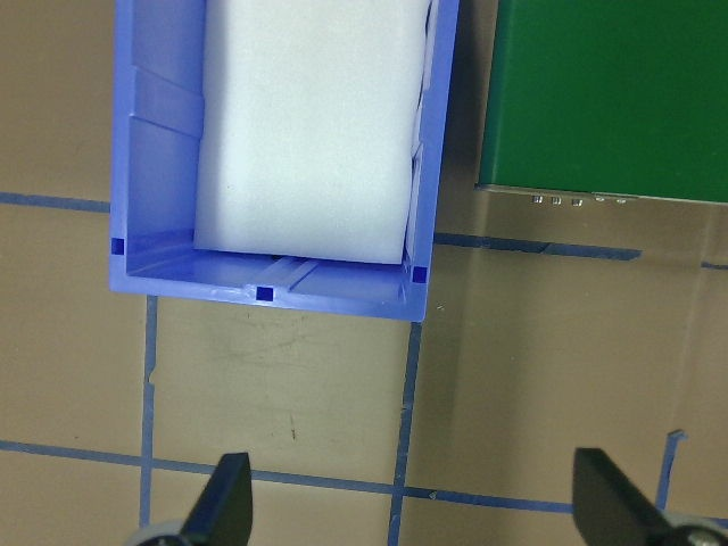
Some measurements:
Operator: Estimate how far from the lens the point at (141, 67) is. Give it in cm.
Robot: I'd say 33.2 centimetres.
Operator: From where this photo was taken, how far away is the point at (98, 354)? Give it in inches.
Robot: Approximately 19.7 inches.
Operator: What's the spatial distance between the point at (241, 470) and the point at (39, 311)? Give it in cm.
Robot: Straight line: 46.1 centimetres.
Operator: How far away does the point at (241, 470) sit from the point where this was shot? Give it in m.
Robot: 0.131 metres from the camera.
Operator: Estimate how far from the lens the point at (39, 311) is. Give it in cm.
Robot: The depth is 49.6 centimetres.
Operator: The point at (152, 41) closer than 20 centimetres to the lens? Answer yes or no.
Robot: no
